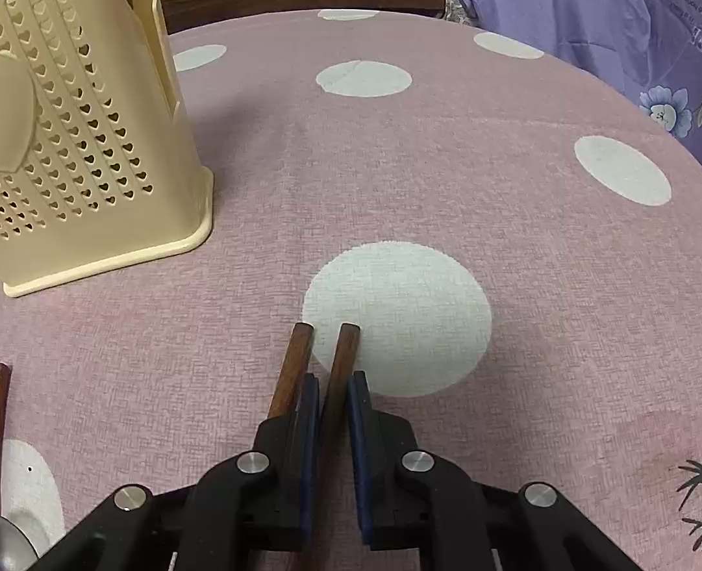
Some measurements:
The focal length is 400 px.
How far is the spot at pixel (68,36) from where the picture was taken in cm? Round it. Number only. 8
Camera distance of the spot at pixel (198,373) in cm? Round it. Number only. 14
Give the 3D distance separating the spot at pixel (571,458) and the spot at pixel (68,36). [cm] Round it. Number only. 21
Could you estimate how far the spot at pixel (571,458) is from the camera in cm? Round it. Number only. 11
